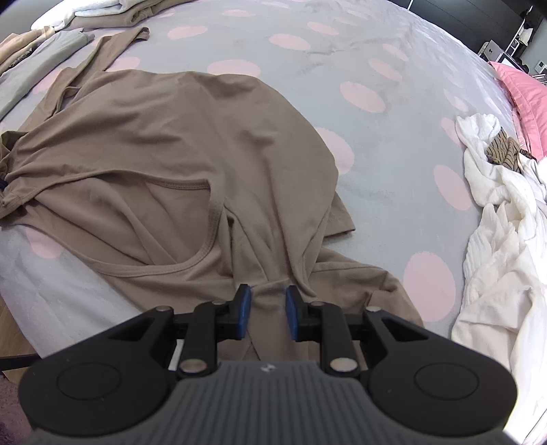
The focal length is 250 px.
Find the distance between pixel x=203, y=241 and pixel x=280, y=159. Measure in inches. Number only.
3.4

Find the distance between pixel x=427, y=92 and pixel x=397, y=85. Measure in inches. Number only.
3.3

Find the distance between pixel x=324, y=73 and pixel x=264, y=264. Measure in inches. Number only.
12.4

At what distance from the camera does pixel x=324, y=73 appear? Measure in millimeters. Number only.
328

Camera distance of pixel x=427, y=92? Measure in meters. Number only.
0.374

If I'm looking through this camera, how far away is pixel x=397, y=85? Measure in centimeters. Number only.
35.7

